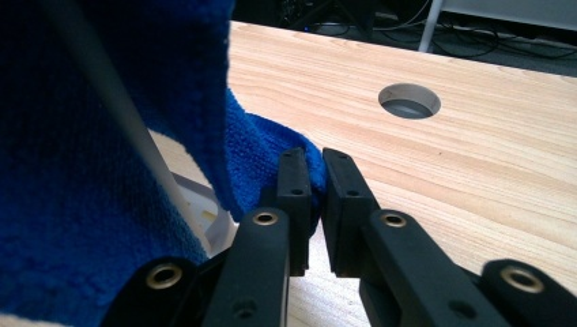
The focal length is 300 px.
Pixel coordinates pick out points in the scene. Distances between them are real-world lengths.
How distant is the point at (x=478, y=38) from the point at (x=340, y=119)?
They're about 172.1 cm apart.

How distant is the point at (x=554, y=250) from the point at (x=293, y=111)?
They're about 18.8 cm apart.

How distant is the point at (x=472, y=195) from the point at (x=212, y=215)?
They're about 15.8 cm apart.

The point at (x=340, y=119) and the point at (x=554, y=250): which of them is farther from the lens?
That's the point at (x=340, y=119).

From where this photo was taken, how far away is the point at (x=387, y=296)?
Around 6.5 cm.

